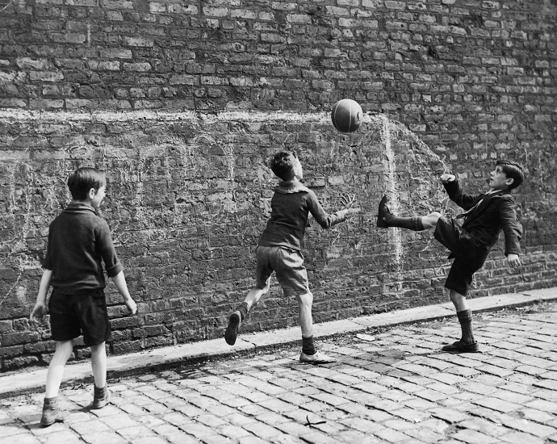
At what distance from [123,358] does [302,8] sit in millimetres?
3785

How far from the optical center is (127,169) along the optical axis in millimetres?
5535

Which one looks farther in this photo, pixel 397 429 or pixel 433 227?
pixel 433 227

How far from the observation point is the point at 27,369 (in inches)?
202

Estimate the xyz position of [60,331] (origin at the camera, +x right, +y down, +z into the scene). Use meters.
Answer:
(-1.45, 0.73, 4.19)

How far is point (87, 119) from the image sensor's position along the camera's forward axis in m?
5.36

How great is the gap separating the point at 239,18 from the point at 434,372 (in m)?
3.67

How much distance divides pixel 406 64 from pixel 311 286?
268 centimetres

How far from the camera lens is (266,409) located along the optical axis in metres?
4.18

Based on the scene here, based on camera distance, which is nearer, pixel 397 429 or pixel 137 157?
pixel 397 429

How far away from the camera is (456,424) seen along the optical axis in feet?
12.6

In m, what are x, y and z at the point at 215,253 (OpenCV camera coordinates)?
(-0.59, 0.30, 5.95)

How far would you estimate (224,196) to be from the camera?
5980 mm

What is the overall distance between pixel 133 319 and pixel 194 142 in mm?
1691

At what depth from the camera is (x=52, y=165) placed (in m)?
5.21

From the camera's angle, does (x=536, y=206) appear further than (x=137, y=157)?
Yes

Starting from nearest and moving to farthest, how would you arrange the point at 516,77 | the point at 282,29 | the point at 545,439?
1. the point at 545,439
2. the point at 282,29
3. the point at 516,77

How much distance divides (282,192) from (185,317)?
1.51 metres

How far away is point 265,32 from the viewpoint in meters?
6.16

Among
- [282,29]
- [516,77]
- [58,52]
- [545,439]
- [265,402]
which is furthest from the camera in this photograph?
[516,77]

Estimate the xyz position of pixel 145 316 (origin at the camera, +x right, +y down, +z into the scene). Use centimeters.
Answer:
(-119, 84, 564)

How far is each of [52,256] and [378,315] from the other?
12.2ft

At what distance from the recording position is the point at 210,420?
4.02m
